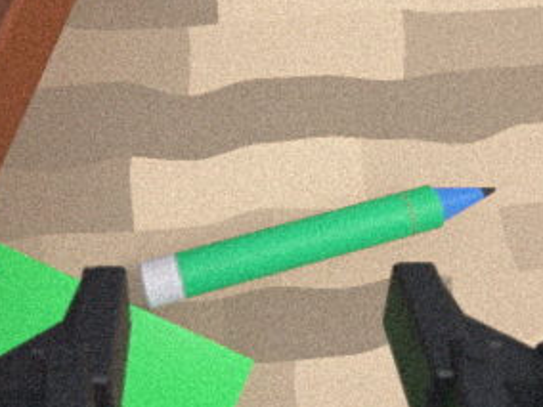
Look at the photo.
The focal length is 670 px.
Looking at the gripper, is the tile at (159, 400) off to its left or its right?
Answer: left
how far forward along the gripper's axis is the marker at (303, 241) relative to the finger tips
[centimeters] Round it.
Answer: 10
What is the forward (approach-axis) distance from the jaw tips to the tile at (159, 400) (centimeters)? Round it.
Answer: 7
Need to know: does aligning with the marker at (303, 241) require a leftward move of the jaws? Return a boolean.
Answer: False
